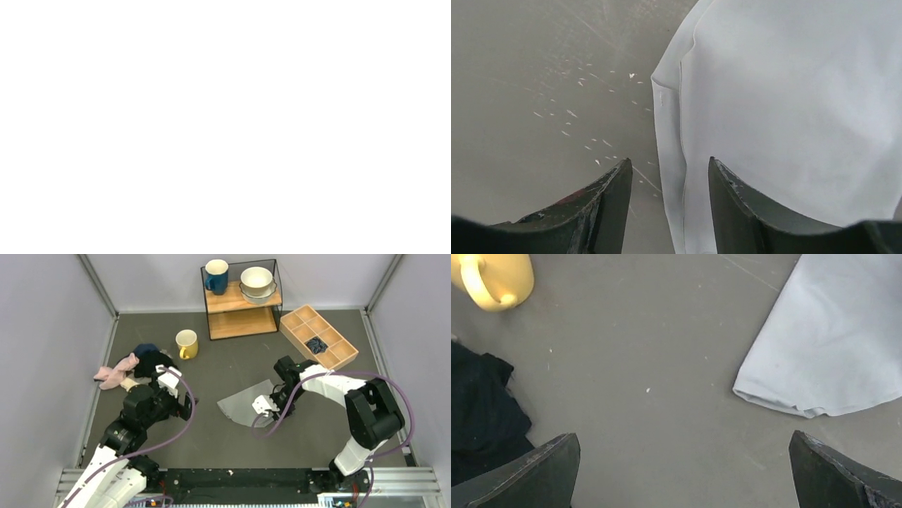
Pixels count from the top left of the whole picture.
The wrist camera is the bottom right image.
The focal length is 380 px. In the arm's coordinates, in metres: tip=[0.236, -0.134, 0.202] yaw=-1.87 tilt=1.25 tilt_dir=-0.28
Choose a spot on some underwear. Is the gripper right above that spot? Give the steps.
Underwear: pixel (850, 321)
Where the gripper would land: (696, 498)
Error right in the image ≈ 0.152 m
Error up in the image ≈ 0.166 m
Image right, in the arm's axes = (cos(yaw), sin(yaw)) = (cos(-1.87), sin(-1.87)) = (-0.295, -0.956)
Image up, in the arm's axes = (-sin(yaw), cos(yaw)) = (0.956, -0.295)
Move = error right * image right + error up * image up = 0.152 * (-0.295, -0.956) + 0.166 * (0.956, -0.295) = (0.114, -0.194) m
Goal = tip + move = (0.236, -0.134) + (0.114, -0.194) = (0.350, -0.328) m
Distance to move = sqrt(0.114^2 + (-0.194)^2) = 0.225 m
Lined up (within 0.02 m)? 0.225 >= 0.02, so no
